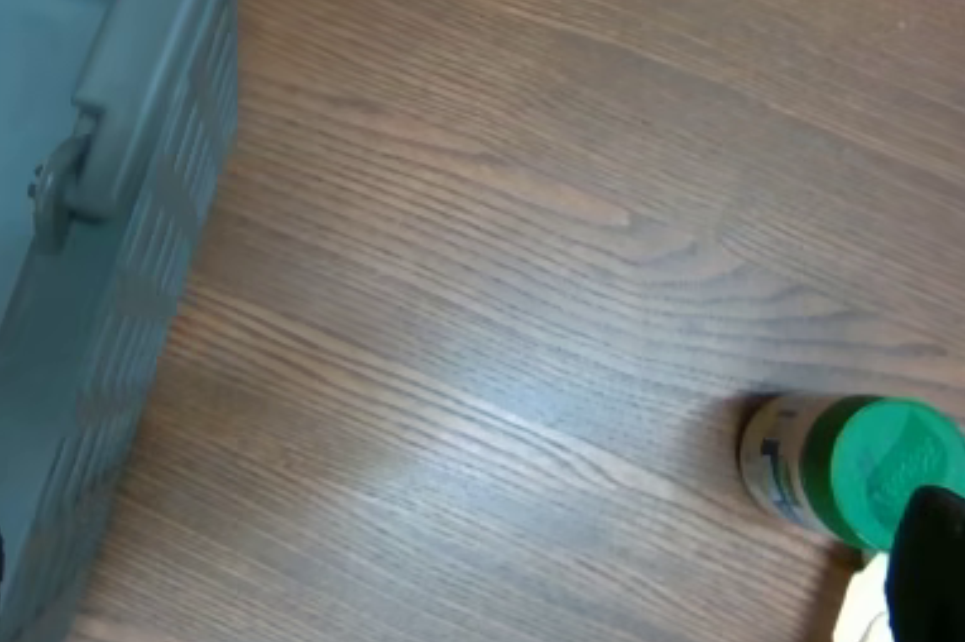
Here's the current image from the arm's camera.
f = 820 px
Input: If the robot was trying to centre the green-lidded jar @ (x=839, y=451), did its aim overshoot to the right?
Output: no
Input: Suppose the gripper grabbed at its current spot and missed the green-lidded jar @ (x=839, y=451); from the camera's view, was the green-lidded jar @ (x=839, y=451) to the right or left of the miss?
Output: right
